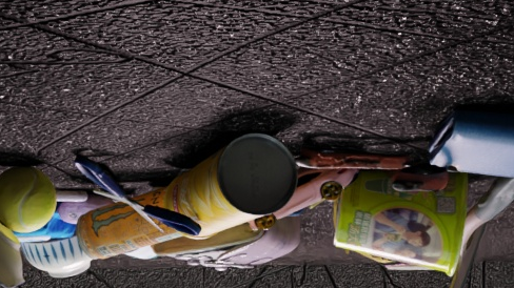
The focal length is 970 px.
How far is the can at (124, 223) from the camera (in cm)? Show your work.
Endpoints: (77, 230), (184, 206)
True size ≈ 12.3 cm
Size in the image = √((184 - 77)² + (230 - 206)²) = 110 px
Depth = focal length × true size / size in the image = 970 × 12.3 / 110 = 108.5 cm
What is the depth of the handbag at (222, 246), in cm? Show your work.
Endpoints: (156, 256), (300, 220)
True size ≈ 18.1 cm
Size in the image = √((300 - 156)² + (256 - 220)²) = 148 px
Depth = focal length × true size / size in the image = 970 × 18.1 / 148 = 118.6 cm
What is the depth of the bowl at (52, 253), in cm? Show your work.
Endpoints: (27, 261), (87, 252)
True size ≈ 8.4 cm
Size in the image = √((87 - 27)² + (261 - 252)²) = 61 px
Depth = focal length × true size / size in the image = 970 × 8.4 / 61 = 133.6 cm
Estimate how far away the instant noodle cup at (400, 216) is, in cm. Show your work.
Endpoints: (333, 219), (465, 219)
True size ≈ 13.5 cm
Size in the image = 465 - 333 = 132 px
Depth = focal length × true size / size in the image = 970 × 13.5 / 132 = 99.2 cm
